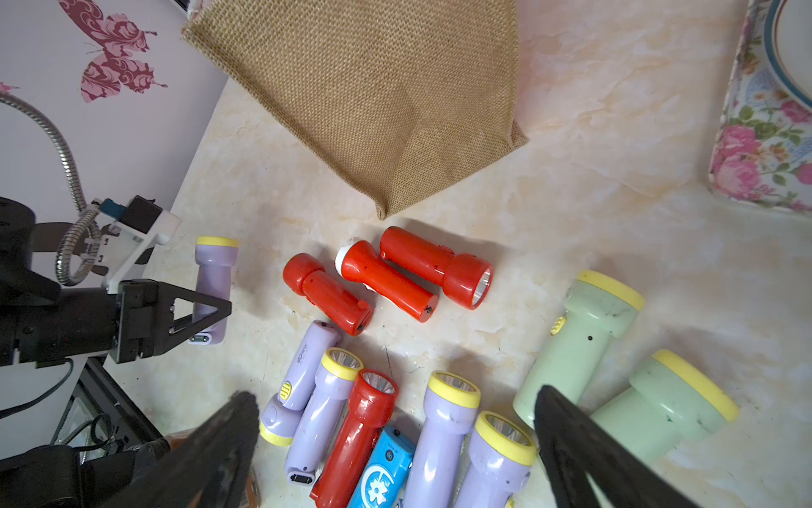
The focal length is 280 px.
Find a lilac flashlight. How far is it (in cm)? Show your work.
Pixel: (339, 367)
Opposite edges: (304, 410), (336, 424)
Apparent size = √((336 - 304)² + (424 - 410)²) = 35 px
Physical size ≈ 3.6 cm
Distance from the camera = focal length × physical size / apparent size = 280 × 3.6 / 35 = 28.8 cm
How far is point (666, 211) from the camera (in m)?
0.245
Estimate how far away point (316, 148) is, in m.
0.249
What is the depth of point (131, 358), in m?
0.264
